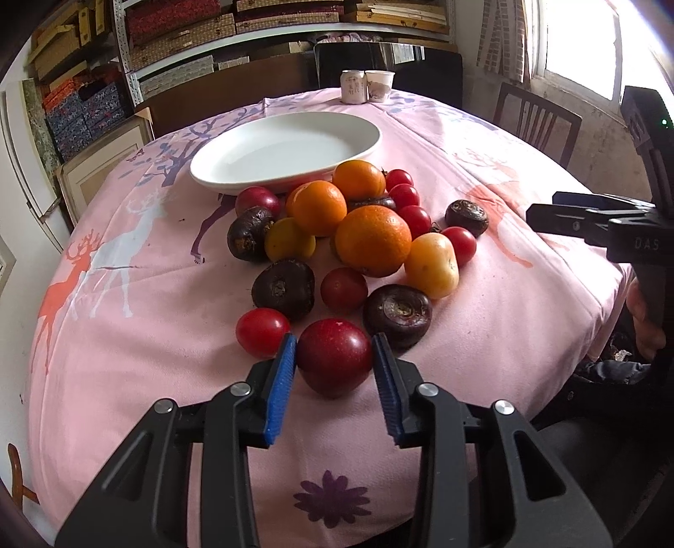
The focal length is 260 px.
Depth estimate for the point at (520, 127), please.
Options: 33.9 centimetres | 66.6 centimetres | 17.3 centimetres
66.6 centimetres
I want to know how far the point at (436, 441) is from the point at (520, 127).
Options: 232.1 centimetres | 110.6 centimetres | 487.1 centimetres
110.6 centimetres
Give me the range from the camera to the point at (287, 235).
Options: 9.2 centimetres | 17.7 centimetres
17.7 centimetres
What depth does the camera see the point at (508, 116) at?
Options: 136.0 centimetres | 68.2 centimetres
68.2 centimetres
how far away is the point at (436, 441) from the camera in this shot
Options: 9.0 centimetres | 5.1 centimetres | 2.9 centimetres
5.1 centimetres
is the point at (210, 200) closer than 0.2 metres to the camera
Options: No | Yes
No
